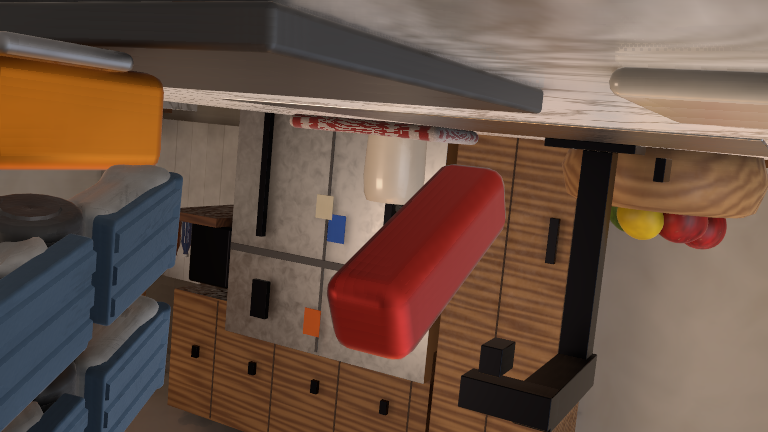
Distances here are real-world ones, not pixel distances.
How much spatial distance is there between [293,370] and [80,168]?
391.4cm

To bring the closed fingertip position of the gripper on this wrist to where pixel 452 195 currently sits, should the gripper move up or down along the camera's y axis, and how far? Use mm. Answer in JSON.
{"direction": "up", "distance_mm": 30}

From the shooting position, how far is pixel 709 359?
361.2 centimetres

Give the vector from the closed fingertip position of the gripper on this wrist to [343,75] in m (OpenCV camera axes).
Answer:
(-0.027, -0.062, 0.039)

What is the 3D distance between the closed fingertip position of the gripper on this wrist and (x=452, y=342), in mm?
3371

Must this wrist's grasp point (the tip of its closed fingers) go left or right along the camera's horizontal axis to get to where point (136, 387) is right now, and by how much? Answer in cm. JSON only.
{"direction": "left", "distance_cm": 6.3}

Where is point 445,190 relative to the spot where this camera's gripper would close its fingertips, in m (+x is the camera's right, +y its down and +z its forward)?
(-0.004, -0.031, 0.003)

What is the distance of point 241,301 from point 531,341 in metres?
1.612

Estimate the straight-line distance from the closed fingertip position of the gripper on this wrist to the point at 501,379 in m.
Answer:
1.240

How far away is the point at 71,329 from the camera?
0.107 m

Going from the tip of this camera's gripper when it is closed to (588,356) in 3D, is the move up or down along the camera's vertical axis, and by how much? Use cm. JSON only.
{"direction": "down", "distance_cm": 26.9}

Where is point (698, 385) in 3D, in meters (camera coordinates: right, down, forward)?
(1.565, 0.844, 3.643)

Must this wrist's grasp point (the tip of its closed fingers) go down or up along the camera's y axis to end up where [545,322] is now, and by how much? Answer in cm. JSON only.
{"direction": "down", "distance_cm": 44.4}

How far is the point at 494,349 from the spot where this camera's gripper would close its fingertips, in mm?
1139

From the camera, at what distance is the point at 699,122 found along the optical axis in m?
0.285

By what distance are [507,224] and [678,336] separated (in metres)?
1.152

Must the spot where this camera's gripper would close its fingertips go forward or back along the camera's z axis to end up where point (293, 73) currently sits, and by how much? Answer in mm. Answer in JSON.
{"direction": "forward", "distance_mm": 49}

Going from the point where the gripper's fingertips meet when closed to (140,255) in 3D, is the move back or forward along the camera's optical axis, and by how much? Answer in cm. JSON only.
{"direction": "back", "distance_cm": 2.1}

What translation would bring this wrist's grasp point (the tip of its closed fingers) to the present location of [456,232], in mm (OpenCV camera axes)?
(-3, -23, -8)

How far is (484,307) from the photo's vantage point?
3367mm
